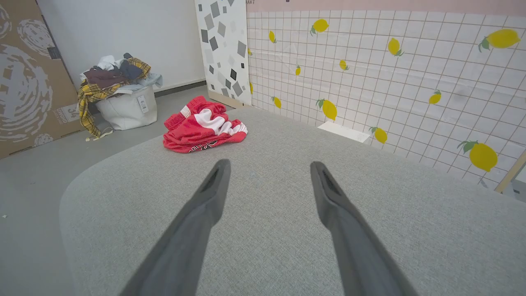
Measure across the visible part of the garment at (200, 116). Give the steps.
Actual span: about 11.2 cm
Endpoints: (196, 97), (207, 148)
Span in the image = sqrt((207 - 196)^2 + (148 - 97)^2) = 52 px
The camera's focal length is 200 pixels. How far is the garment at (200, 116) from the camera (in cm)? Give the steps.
Depth = focal length * actual span / span in the image = 200 * 11.2 / 52 = 43.1 cm
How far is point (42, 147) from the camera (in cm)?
120.0
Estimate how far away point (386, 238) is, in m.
0.240
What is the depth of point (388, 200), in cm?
29.3
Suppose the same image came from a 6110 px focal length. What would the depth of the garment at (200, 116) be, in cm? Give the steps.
Depth = focal length * actual span / span in the image = 6110 * 11.2 / 52 = 1316.0 cm
